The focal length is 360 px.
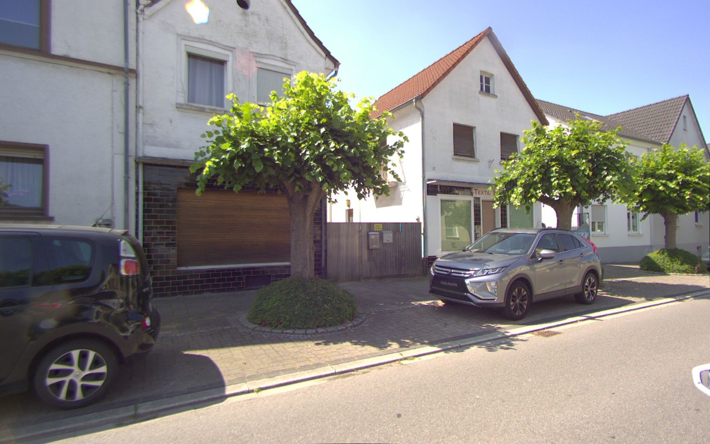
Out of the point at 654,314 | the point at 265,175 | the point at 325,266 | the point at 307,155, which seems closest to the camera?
the point at 307,155

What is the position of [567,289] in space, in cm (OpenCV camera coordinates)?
(449, 135, 782)

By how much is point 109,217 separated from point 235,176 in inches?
151

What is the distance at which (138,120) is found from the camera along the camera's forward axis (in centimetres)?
827

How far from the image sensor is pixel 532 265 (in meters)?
7.03

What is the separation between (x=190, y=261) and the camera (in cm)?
897

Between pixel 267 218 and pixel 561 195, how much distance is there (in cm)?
808

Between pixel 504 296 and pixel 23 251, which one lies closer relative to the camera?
pixel 23 251

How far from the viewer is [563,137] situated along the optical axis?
10418mm

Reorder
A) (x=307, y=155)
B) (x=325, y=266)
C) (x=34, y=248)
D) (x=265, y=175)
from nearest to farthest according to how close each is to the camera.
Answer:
1. (x=34, y=248)
2. (x=307, y=155)
3. (x=265, y=175)
4. (x=325, y=266)

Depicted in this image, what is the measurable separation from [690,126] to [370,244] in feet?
82.2

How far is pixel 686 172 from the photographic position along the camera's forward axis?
13561mm

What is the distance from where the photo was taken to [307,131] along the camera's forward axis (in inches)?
223

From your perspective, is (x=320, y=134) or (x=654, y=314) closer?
(x=320, y=134)

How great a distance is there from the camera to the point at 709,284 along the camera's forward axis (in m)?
10.6

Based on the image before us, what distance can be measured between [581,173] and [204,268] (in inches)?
423

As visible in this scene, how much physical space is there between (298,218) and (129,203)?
433cm

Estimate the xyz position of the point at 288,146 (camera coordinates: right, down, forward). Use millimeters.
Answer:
(-1145, -1242, 6047)

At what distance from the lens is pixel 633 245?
1977cm

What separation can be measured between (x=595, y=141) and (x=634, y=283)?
4355mm

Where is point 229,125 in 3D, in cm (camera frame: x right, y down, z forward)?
(-193, -144, 551)

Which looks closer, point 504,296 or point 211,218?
point 504,296

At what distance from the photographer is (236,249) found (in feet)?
31.2
